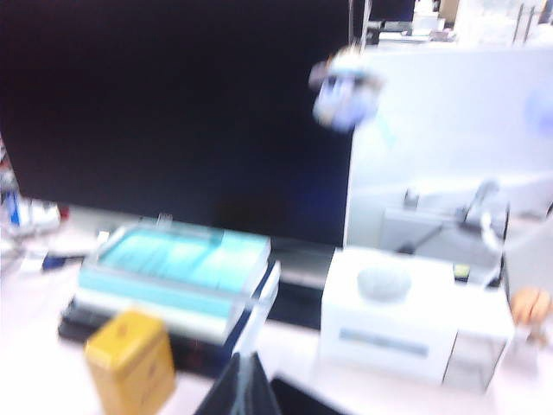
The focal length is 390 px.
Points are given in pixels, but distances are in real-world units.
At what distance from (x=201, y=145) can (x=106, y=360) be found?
26.9cm

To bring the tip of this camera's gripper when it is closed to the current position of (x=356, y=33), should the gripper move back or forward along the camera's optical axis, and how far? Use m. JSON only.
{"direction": "forward", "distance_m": 0.277}

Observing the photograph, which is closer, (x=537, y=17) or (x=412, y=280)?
(x=412, y=280)

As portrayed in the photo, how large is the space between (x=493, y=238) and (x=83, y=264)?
0.615 m

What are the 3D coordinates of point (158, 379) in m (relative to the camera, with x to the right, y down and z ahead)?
(-0.155, 0.218, 0.497)

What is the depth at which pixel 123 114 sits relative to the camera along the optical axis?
1.660ft

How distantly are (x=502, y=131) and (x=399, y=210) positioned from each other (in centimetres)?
22.6

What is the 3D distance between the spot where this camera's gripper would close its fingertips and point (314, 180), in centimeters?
39.2

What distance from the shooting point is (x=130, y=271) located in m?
0.616

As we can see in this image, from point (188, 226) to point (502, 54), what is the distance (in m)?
0.550

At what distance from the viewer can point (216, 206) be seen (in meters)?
0.540

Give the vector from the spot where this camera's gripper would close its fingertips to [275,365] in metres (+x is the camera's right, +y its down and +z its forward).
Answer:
(0.000, 0.196, 0.484)

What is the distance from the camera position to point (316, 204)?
49.5cm

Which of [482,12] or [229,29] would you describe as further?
[482,12]

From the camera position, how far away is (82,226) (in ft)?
2.953

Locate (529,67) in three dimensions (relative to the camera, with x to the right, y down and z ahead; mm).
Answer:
(391, -220, 622)

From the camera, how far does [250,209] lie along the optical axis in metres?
0.527

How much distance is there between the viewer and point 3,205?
93.5 cm

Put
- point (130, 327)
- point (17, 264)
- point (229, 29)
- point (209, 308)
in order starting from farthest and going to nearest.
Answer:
point (17, 264) → point (209, 308) → point (130, 327) → point (229, 29)

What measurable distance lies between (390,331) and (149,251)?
0.403 meters

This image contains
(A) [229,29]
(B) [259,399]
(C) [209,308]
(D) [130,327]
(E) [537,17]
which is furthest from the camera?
(E) [537,17]

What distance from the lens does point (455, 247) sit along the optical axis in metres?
0.623

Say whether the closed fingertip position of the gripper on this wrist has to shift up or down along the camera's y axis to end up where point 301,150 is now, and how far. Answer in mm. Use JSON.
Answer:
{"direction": "up", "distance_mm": 103}

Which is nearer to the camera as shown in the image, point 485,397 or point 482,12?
point 485,397

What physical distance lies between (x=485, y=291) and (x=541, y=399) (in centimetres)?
16.1

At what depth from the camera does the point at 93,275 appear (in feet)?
1.996

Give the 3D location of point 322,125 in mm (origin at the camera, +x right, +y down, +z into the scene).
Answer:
(46, -90, 441)
